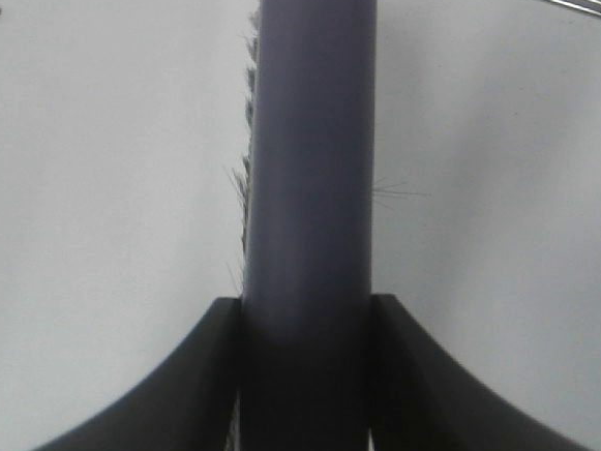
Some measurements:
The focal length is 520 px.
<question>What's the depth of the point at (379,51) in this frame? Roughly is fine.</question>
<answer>27 centimeters.</answer>
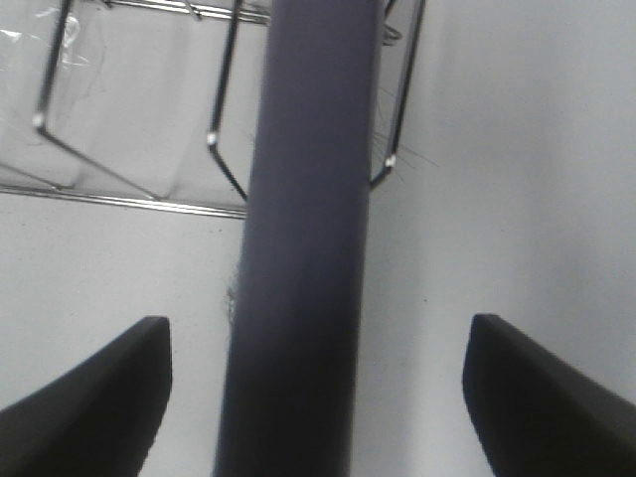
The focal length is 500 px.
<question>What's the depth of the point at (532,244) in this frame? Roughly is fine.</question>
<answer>23 centimeters.</answer>
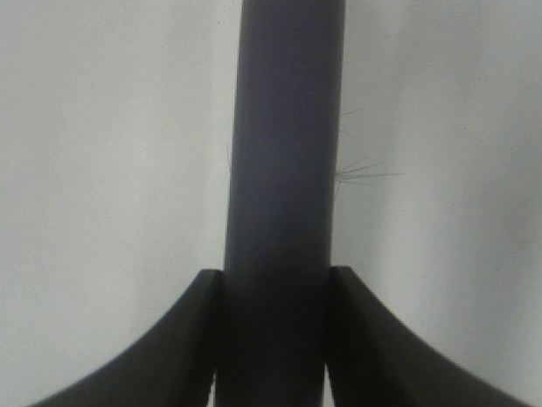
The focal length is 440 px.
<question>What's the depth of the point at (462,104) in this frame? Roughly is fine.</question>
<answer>26 centimeters.</answer>
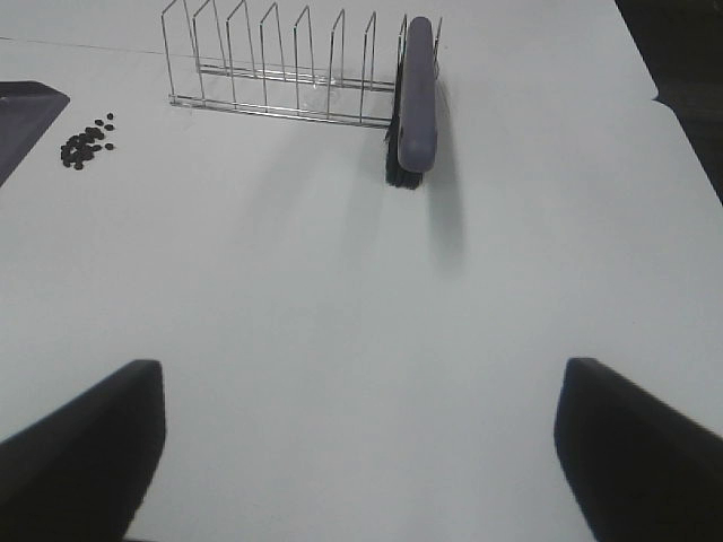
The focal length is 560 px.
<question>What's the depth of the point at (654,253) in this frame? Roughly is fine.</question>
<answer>52 centimeters.</answer>
